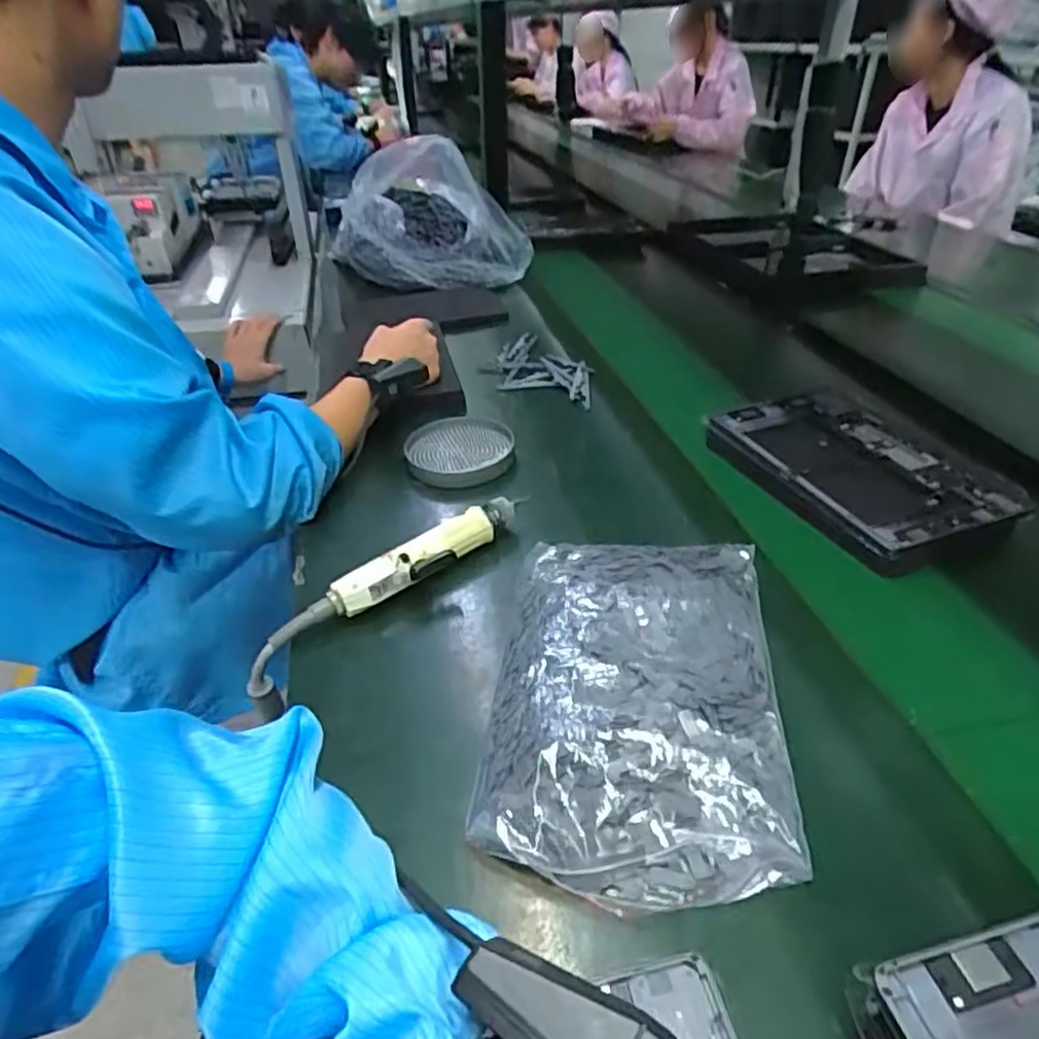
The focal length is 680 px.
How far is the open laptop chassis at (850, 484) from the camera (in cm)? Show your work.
Edges: (714, 414), (980, 544)
Real size parallel to the image plane ≈ 28.8 cm
Size in pixels = sqrt((980 - 714)^2 + (544 - 414)^2) = 296 px
Depth = focal length * real size / size in pixels = 680 * 28.8 / 296 = 66.2 cm
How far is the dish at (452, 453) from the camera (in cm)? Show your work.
Edges: (403, 457), (515, 444)
Real size parallel to the image plane ≈ 12.0 cm
Size in pixels = sqrt((515 - 403)^2 + (457 - 444)^2) = 113 px
Depth = focal length * real size / size in pixels = 680 * 12.0 / 113 = 72.2 cm
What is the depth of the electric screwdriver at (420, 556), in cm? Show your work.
Edges: (333, 605), (515, 504)
Real size parallel to the image plane ≈ 17.5 cm
Size in pixels = sqrt((515 - 333)^2 + (605 - 504)^2) = 208 px
Depth = focal length * real size / size in pixels = 680 * 17.5 / 208 = 57.2 cm
